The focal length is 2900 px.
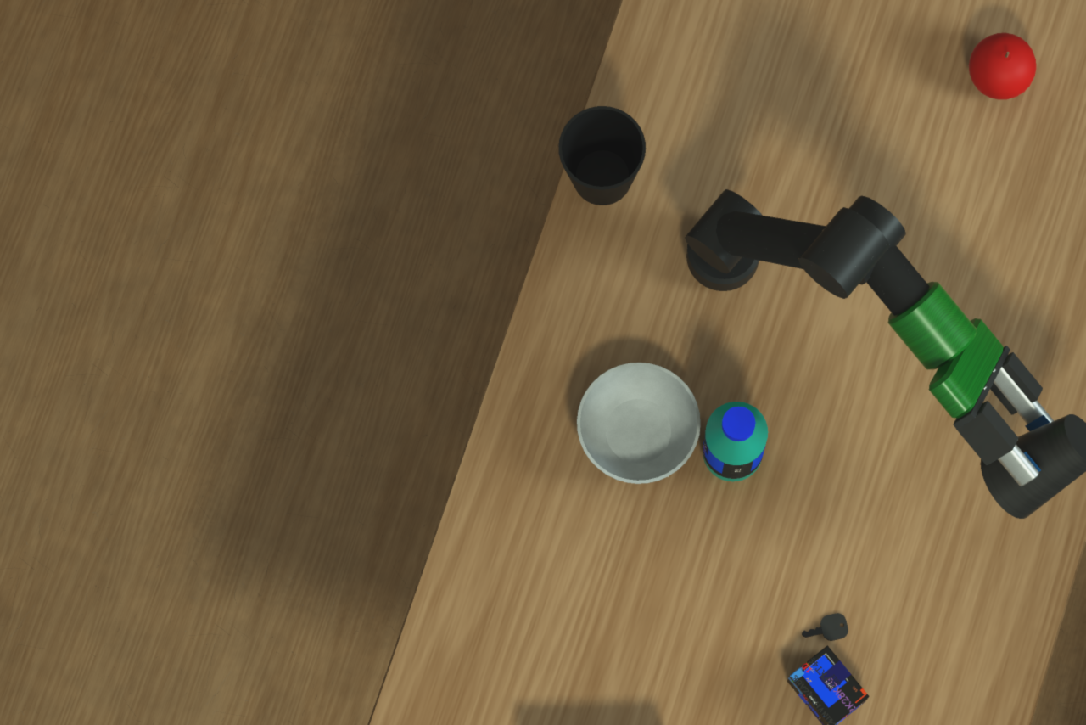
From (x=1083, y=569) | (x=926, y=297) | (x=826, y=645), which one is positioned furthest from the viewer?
(x=1083, y=569)

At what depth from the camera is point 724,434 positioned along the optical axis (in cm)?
263.4

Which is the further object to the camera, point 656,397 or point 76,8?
point 76,8

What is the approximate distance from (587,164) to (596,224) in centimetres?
6.0

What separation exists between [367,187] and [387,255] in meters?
0.09

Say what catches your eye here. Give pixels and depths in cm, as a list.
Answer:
- bottle (735, 441): 263.4 cm
- cup (601, 153): 282.5 cm

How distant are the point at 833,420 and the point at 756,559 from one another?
0.15 metres

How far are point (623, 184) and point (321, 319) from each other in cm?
82.0

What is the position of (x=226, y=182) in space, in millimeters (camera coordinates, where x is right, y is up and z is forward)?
(-383, 217, 3500)

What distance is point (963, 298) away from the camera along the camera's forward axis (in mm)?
2788

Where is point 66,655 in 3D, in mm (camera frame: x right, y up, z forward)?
(-555, -341, 3375)

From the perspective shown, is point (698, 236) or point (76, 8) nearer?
point (698, 236)

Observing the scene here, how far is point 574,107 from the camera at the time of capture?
3.51 m

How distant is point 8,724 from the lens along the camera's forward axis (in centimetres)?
335.9

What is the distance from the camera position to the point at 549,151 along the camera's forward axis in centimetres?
349.9

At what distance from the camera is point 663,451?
275.6 cm

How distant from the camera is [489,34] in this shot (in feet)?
11.60

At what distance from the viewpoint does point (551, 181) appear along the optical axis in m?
3.49
